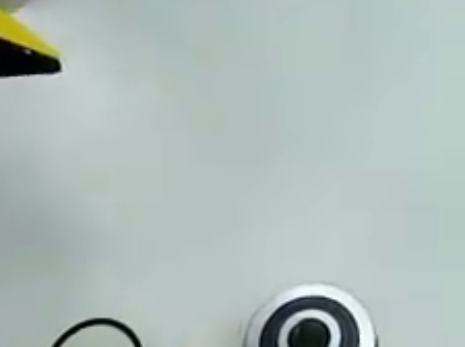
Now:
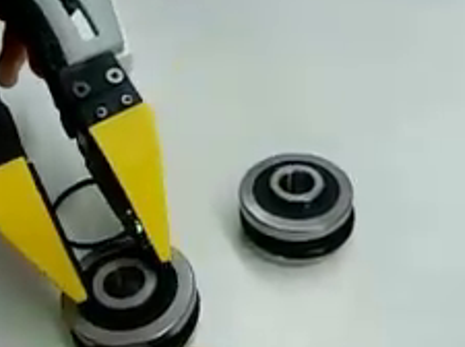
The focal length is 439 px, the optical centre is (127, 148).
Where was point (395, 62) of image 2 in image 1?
[395, 72]
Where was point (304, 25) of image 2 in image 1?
[278, 33]
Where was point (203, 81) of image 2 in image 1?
[177, 150]
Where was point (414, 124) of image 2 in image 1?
[434, 171]
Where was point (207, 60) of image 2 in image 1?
[176, 114]
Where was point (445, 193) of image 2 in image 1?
out of view
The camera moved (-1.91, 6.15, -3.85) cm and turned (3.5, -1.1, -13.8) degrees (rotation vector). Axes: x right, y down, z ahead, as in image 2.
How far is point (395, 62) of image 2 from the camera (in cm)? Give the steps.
Same point in image 1: (395, 72)
Lens distortion: too large to triangulate
Depth ≈ 23.7 cm
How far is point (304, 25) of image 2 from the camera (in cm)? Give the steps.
Same point in image 1: (278, 33)
Lens distortion: too large to triangulate
Depth ≈ 30.7 cm
